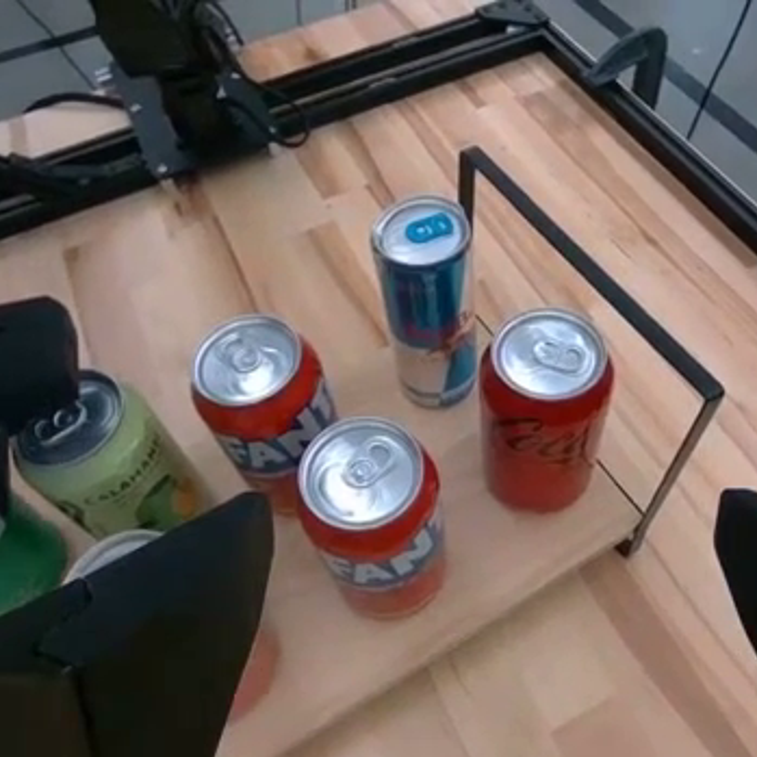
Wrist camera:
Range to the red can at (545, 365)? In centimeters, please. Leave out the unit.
33.3
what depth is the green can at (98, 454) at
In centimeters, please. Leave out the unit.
32.5
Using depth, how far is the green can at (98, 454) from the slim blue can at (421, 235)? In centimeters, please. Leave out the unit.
19.1
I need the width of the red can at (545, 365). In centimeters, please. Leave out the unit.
6.1
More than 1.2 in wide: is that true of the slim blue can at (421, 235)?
Yes
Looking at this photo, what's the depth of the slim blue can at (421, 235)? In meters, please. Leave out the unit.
0.369
